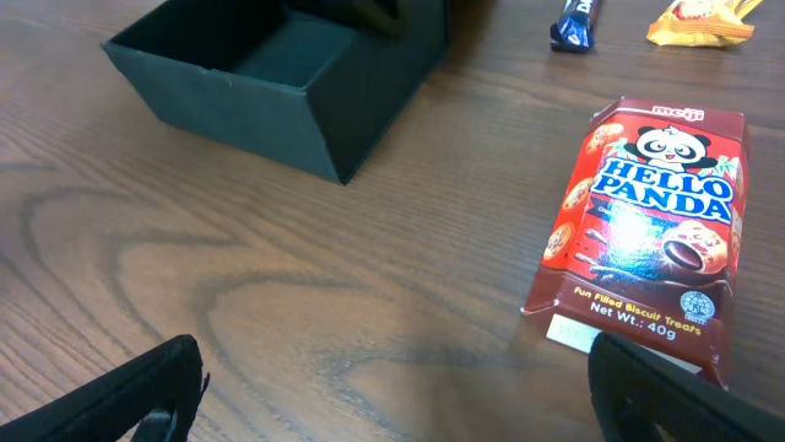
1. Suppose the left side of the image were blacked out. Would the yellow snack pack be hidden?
No.
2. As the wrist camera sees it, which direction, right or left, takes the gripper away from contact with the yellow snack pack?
Left.
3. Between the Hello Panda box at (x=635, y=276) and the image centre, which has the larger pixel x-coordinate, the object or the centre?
The object.
